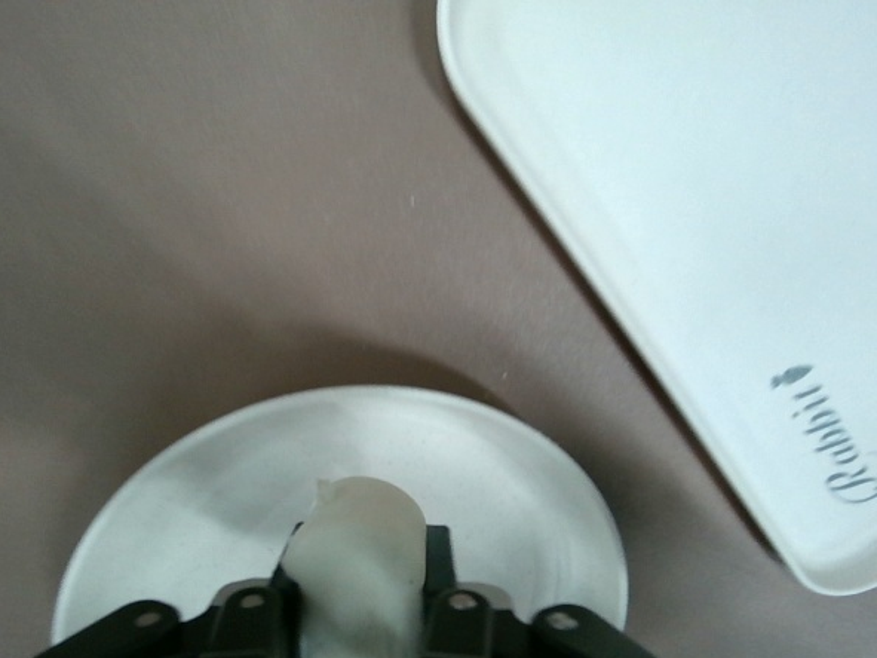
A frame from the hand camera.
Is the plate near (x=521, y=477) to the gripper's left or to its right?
Right.
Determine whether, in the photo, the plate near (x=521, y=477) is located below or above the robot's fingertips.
Above.
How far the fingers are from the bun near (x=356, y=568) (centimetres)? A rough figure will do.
4 centimetres.
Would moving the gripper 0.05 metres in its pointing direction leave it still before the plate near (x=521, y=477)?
No.
